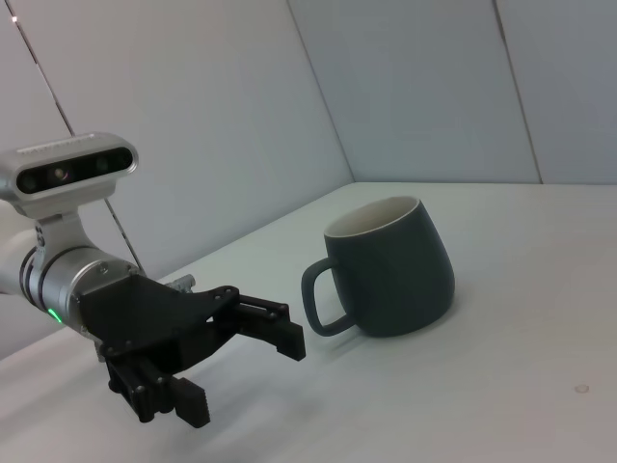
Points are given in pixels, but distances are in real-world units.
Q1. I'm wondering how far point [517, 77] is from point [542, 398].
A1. 38.6 centimeters.

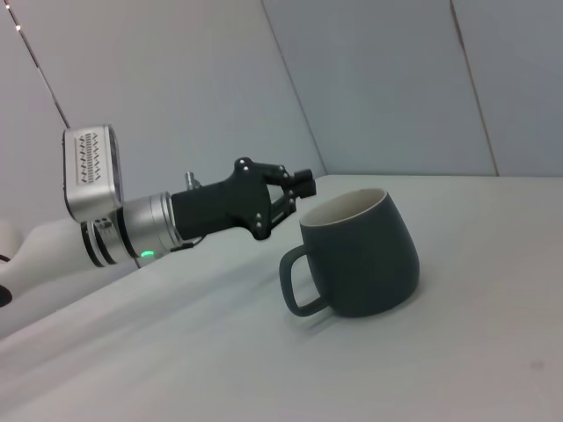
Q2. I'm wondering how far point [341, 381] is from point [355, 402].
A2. 2.8 centimeters.

